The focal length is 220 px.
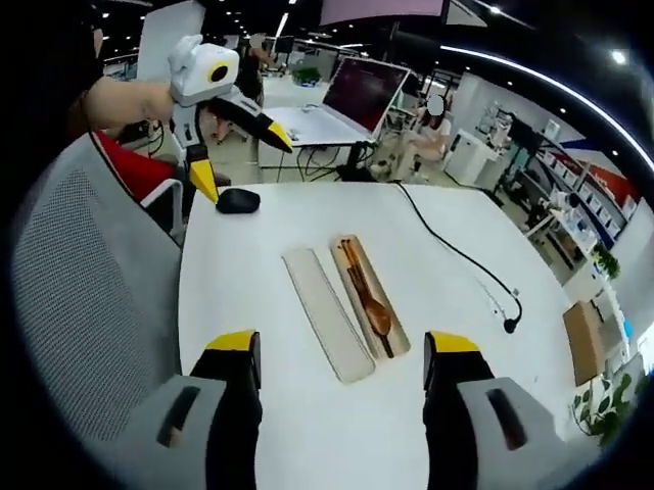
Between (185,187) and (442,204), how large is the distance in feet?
3.109

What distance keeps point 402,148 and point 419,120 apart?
371 mm

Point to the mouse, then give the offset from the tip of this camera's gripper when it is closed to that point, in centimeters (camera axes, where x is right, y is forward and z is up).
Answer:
(237, 201), offset (-21.8, 27.7, 13.1)

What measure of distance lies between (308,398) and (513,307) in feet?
1.667

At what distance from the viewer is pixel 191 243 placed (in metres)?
0.330

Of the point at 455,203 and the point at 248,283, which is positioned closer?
the point at 248,283

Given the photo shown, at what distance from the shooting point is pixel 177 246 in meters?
0.309

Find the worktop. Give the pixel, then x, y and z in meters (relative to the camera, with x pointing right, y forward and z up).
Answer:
[307, 409], at (-0.039, 0.201, -0.210)

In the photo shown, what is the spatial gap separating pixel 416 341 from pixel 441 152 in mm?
2264

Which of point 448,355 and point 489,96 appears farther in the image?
point 489,96

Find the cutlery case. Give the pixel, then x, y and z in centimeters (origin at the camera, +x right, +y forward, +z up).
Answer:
[370, 297], at (5.0, 32.7, -9.2)

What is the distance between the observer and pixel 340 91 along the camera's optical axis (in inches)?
25.13

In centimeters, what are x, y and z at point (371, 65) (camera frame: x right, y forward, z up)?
(10.5, 52.2, 55.2)

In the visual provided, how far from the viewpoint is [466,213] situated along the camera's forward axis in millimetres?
657

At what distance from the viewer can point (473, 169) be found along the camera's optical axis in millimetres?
2909

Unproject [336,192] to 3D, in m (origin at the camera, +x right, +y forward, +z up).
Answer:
(-0.005, 0.543, 0.118)

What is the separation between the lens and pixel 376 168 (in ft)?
7.547

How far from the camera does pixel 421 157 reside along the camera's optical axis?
2071 mm

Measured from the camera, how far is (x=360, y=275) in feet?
1.167

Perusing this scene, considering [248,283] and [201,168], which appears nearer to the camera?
[201,168]
